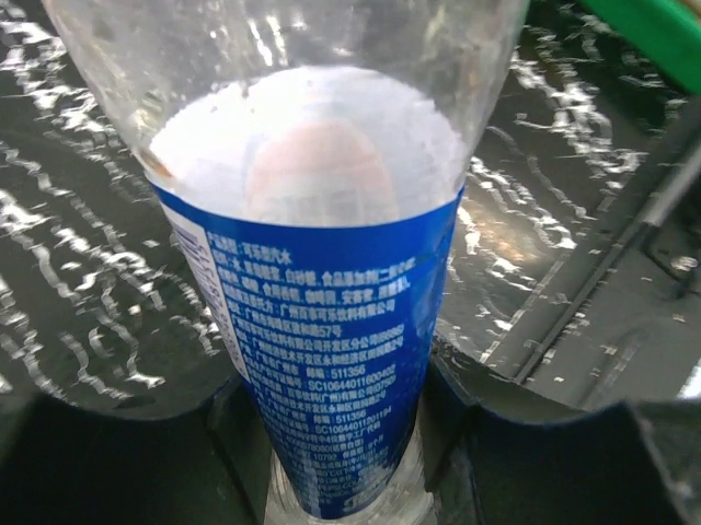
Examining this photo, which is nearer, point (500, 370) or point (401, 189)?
point (401, 189)

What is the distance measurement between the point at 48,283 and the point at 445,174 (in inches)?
16.05

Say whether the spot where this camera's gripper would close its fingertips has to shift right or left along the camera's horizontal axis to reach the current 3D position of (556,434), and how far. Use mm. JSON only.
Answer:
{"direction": "right", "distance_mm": 17}

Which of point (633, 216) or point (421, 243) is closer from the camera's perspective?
point (421, 243)

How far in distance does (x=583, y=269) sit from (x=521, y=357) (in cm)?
10.8

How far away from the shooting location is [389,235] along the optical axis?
0.063 m

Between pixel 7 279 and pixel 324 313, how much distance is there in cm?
41.3

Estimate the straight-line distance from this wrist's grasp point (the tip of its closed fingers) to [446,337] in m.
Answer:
0.257

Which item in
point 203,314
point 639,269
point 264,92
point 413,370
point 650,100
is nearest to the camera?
point 264,92

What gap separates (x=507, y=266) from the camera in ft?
1.330

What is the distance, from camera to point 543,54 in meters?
0.452

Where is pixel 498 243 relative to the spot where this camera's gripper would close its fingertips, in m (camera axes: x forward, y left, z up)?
(0.259, -0.143, 0.042)

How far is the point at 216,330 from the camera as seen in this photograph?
369 millimetres

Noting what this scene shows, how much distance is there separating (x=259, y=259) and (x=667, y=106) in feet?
1.820

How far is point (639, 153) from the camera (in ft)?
1.448

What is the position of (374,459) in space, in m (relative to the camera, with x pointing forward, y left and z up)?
(0.091, -0.005, -0.041)

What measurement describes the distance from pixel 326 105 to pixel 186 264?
0.351 metres

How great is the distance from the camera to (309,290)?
65mm

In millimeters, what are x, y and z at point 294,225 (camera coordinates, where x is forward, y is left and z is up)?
(60, 8, 6)

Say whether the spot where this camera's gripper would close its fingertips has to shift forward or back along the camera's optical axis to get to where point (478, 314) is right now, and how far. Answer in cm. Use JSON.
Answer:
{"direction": "forward", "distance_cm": 24.5}

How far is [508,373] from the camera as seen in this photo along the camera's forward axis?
0.388m

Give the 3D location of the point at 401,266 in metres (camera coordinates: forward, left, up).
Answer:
(0.067, -0.008, 0.000)

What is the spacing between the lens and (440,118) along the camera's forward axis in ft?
0.200

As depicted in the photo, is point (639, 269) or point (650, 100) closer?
point (639, 269)

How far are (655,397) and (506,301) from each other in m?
0.164

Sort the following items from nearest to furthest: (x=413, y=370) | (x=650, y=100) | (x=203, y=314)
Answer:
(x=413, y=370), (x=203, y=314), (x=650, y=100)

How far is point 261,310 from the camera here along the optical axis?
0.069 m
